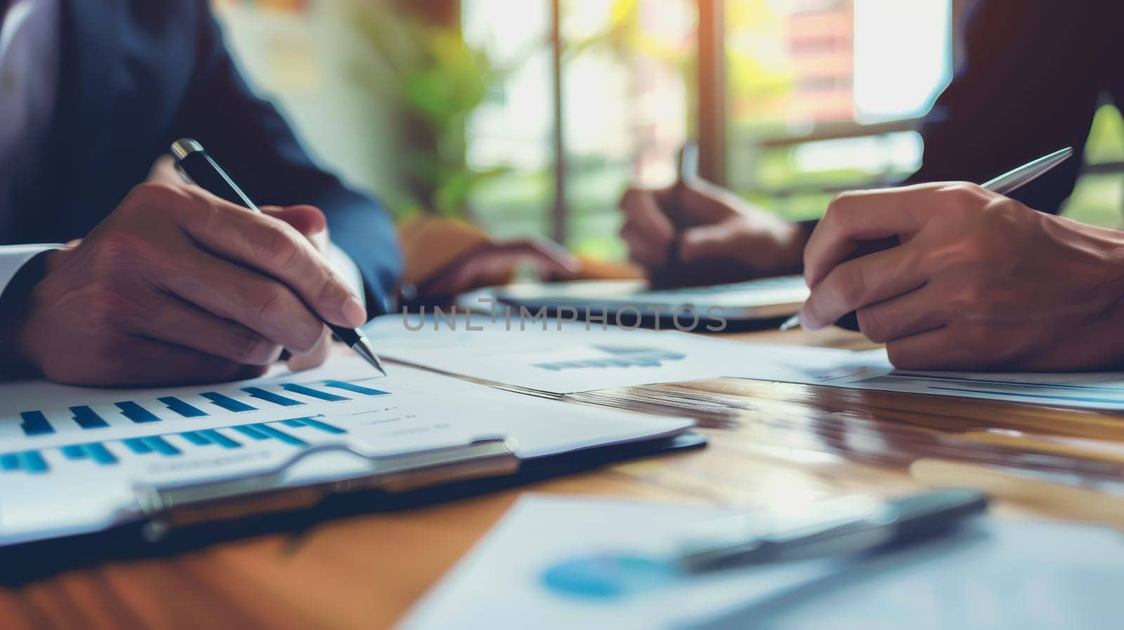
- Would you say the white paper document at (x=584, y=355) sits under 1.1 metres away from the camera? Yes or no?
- Yes.
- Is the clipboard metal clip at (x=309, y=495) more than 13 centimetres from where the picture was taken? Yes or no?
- Yes.
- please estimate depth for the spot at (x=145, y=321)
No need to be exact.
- 44 centimetres.
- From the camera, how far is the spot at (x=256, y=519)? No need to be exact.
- 27 centimetres.
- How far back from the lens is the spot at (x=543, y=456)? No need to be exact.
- 30 centimetres.
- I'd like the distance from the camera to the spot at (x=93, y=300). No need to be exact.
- 43 centimetres.
